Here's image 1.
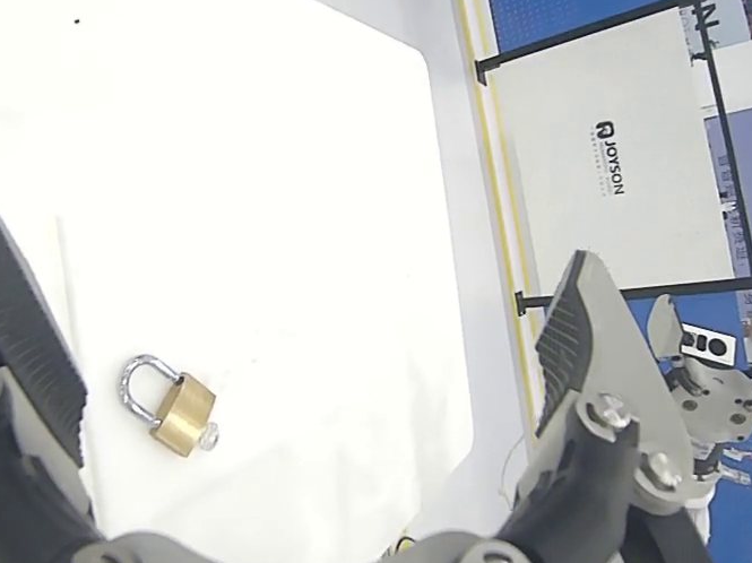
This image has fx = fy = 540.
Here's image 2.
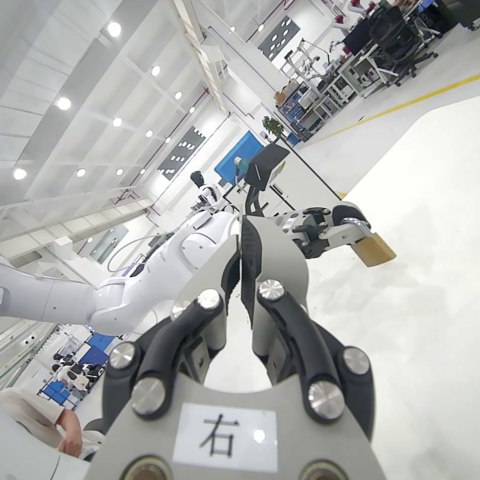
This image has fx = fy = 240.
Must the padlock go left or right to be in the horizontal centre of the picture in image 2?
left
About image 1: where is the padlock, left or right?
left
